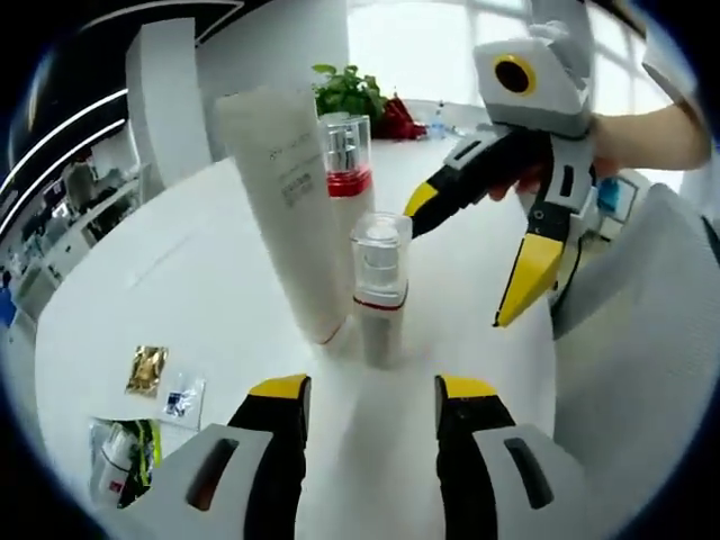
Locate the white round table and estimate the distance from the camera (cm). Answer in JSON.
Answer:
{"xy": [191, 293], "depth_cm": 25.0}

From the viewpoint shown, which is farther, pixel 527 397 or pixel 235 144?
pixel 527 397

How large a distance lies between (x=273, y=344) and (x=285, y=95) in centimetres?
19.5

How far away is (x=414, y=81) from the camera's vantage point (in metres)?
1.68

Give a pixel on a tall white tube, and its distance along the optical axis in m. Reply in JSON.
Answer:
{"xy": [287, 203], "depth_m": 0.098}

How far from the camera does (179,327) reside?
20.8 cm

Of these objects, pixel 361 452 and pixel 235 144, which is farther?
pixel 361 452

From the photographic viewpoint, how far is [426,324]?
0.698 feet

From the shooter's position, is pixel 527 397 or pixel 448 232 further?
pixel 448 232

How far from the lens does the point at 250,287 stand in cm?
25.7

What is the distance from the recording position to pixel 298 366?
18.4cm

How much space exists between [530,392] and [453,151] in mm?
211

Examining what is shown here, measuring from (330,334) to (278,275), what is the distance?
65 millimetres

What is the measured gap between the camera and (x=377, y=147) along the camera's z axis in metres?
0.76

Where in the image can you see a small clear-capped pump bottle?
(380, 287)

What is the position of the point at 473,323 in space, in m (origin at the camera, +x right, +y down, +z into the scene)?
(0.104, 0.053, 0.209)

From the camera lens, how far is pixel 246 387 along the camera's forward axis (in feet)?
0.54

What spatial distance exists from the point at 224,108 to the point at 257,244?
0.29m

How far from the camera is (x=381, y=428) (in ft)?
0.47

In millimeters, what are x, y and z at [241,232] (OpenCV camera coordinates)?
(-206, -60, 356)
